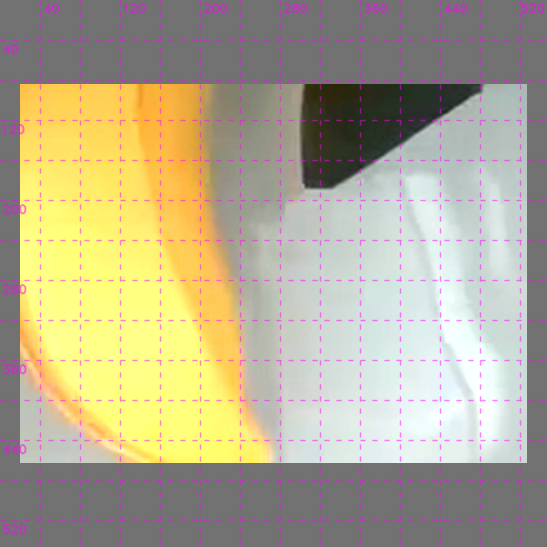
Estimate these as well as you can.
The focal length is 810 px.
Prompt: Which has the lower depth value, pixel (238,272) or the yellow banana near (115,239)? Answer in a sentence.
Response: From the camera's viewpoint, the closer of pixel (238,272) and the yellow banana near (115,239) is the yellow banana near (115,239).

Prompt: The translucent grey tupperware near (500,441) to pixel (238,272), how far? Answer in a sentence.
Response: The segment joining the translucent grey tupperware near (500,441) and pixel (238,272) has a length of 0.049m.

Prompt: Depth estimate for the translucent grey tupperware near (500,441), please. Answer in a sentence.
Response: Relative to the camera, the translucent grey tupperware near (500,441) sits at a depth of 0.129m.

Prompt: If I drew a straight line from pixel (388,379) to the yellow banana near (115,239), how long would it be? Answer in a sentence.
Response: Going straight from pixel (388,379) to the yellow banana near (115,239) covers 0.051m.

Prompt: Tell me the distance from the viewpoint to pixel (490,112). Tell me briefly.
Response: In camera coordinates, pixel (490,112) has a depth of 0.128m.

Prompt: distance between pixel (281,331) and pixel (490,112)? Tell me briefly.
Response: Pixel (281,331) and pixel (490,112) sit about 0.047m from each other.

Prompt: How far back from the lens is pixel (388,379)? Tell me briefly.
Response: In camera coordinates, pixel (388,379) has a depth of 0.127m.

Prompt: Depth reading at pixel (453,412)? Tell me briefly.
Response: The camera sees pixel (453,412) at a depth of 0.128m.

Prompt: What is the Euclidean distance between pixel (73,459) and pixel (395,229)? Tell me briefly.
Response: Pixel (395,229) lies at a distance from pixel (73,459) of about 0.061m.

